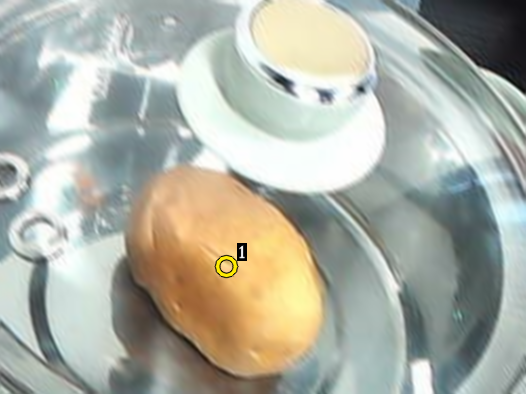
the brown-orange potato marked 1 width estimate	6.3 centimetres
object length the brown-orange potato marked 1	9.1 centimetres
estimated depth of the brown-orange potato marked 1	35.8 centimetres
